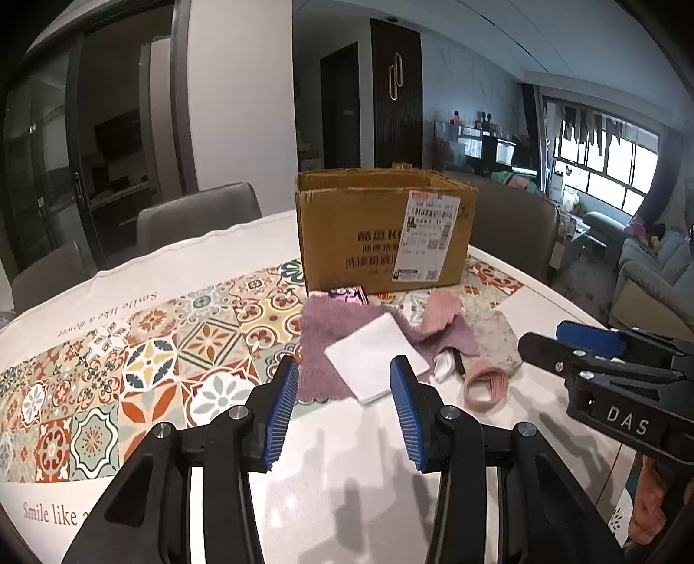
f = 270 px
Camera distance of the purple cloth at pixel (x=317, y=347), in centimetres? About 28.0 centimetres from the camera.
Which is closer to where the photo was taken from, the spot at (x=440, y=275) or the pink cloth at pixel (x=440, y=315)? It looks like the pink cloth at pixel (x=440, y=315) is nearer.
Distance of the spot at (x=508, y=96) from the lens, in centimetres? Somewhere near 273.5 centimetres.
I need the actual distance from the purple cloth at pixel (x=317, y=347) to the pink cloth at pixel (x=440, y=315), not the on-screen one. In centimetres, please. Best guess: 13.7 centimetres.
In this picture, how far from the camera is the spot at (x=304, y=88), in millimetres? Estimated at 3020 millimetres.
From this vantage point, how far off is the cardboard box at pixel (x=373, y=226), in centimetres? Roughly 30.8 centimetres.
